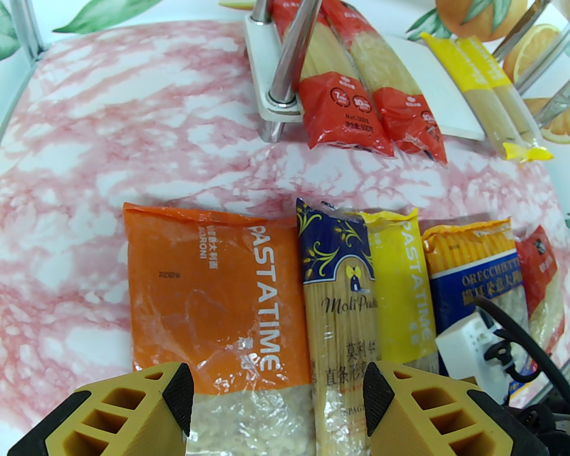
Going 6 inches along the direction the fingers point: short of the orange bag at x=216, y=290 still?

nope

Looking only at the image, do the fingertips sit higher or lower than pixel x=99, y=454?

higher

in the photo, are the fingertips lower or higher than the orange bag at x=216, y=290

lower

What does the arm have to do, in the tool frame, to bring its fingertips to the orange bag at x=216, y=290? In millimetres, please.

left 34, down 54, forward 111

